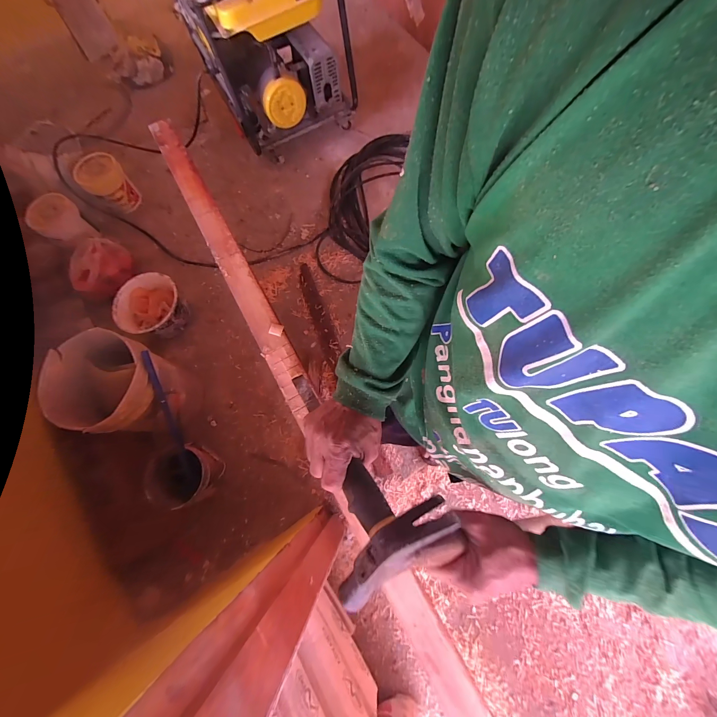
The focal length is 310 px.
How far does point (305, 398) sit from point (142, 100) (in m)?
2.429

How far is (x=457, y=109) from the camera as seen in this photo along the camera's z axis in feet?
0.514

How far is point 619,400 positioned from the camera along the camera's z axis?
17.9cm

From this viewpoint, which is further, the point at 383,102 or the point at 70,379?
the point at 383,102

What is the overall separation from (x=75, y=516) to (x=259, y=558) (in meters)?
0.733

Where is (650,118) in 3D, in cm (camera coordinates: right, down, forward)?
(9.7, -8.0, 10.5)

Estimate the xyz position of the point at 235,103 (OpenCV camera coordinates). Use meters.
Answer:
(-0.542, -1.125, 1.384)

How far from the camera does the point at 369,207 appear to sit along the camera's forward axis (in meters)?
1.577

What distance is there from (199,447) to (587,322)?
4.261 feet

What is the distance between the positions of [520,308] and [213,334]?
141.2 cm

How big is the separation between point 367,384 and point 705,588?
33.1 cm

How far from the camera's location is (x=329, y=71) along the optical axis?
4.546 ft

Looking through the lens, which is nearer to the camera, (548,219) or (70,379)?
(548,219)

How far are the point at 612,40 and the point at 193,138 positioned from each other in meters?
2.315

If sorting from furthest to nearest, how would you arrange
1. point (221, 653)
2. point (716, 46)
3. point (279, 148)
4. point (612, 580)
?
1. point (279, 148)
2. point (221, 653)
3. point (612, 580)
4. point (716, 46)

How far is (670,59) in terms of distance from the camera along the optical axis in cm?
9.6

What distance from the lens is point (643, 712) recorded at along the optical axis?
1004mm

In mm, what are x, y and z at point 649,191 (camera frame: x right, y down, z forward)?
(103, -59, 111)

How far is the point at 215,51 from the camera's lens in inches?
45.33

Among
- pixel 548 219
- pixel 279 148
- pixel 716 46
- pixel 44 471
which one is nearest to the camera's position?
pixel 716 46

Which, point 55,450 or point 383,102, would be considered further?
point 383,102

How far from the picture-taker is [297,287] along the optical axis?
4.792ft

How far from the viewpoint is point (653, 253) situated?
11.9cm
